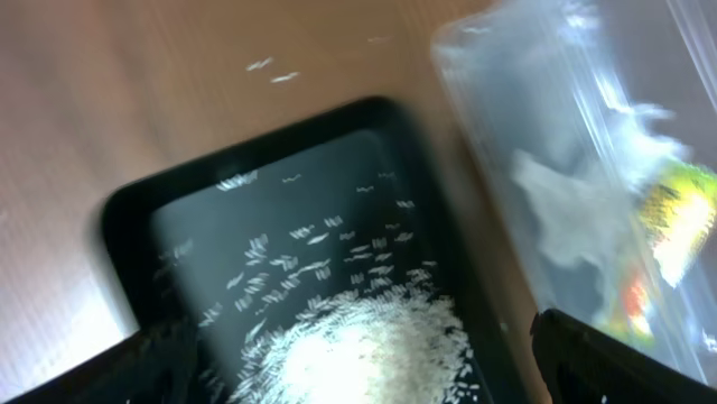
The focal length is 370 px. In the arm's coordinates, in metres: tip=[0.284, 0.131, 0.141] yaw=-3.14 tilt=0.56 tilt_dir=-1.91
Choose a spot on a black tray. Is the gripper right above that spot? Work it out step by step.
Black tray: pixel (260, 143)
Spot straight below the gripper: (311, 269)
Gap right in the image ≈ -0.036 m
Gap up in the image ≈ 0.083 m
Image right, in the arm's axes = (cos(yaw), sin(yaw)) = (cos(-3.14), sin(-3.14)) = (-1.000, -0.002)
Image up, in the arm's axes = (-sin(yaw), cos(yaw)) = (0.002, -1.000)
Move = gap right · image right + gap up · image up = -0.036 · (-1.000, -0.002) + 0.083 · (0.002, -1.000) = (0.036, -0.083) m
Target = tip + move = (0.284, 0.131) + (0.036, -0.083) = (0.320, 0.048) m
Length of the move = √(0.036² + (-0.083)²) = 0.090 m
Lined up (within 0.02 m)? 0.090 ≥ 0.02, so no
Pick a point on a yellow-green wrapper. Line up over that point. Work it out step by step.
Yellow-green wrapper: pixel (678, 208)
Spot straight below the gripper: (311, 269)
Gap right in the image ≈ 0.244 m
Gap up in the image ≈ 0.044 m
Image right, in the arm's axes = (cos(yaw), sin(yaw)) = (cos(-3.14), sin(-3.14)) = (-1.000, -0.002)
Image up, in the arm's axes = (-sin(yaw), cos(yaw)) = (0.002, -1.000)
Move = gap right · image right + gap up · image up = 0.244 · (-1.000, -0.002) + 0.044 · (0.002, -1.000) = (-0.244, -0.044) m
Target = tip + move = (0.284, 0.131) + (-0.244, -0.044) = (0.040, 0.087) m
Length of the move = √((-0.244)² + (-0.044)²) = 0.248 m
Lined up before the move (within 0.02 m)? 0.248 ≥ 0.02, so no
